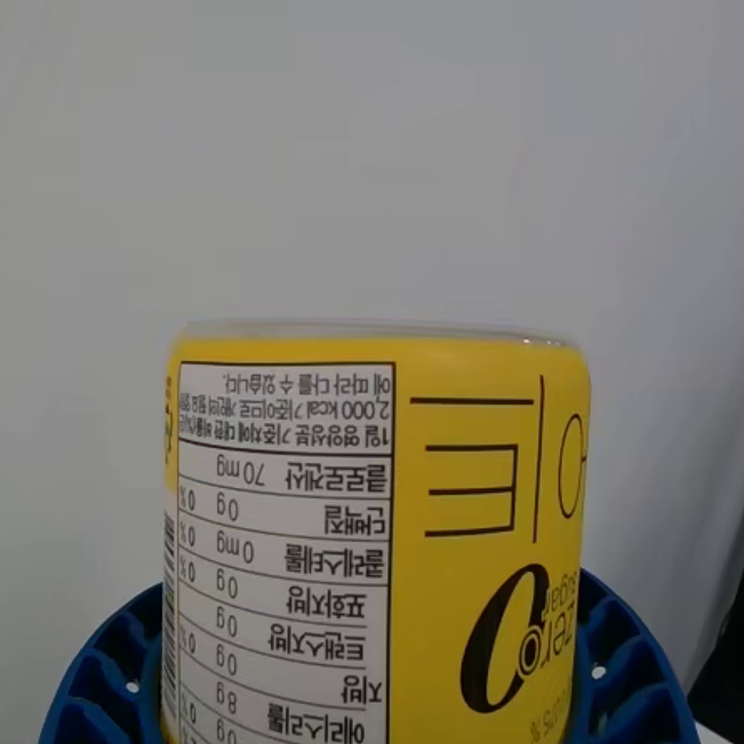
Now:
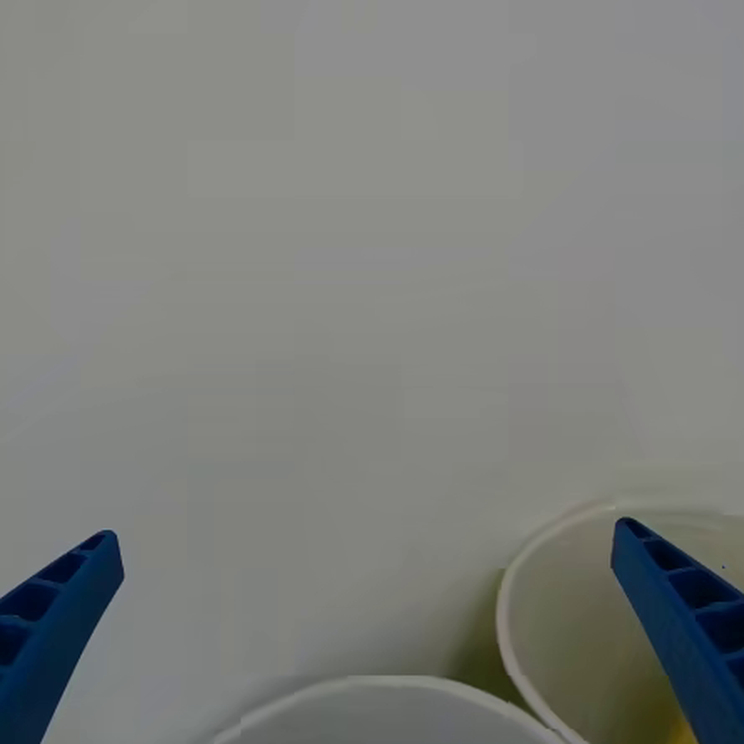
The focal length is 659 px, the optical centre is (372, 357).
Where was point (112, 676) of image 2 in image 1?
out of view
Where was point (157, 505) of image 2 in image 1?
out of view
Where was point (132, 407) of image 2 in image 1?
out of view
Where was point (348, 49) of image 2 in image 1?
out of view
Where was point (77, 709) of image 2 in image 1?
out of view
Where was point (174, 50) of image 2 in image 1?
out of view
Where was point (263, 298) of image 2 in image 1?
out of view
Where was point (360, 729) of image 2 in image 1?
out of view
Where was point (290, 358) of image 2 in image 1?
out of view
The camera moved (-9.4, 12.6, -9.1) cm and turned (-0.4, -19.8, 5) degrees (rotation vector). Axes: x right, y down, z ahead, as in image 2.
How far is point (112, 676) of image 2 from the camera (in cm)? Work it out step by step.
In image 1: out of view, so can't triangulate
Depth by eye ≈ 28.1 cm
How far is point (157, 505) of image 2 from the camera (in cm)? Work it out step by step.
In image 1: out of view, so can't triangulate
Depth by eye ≈ 27.4 cm
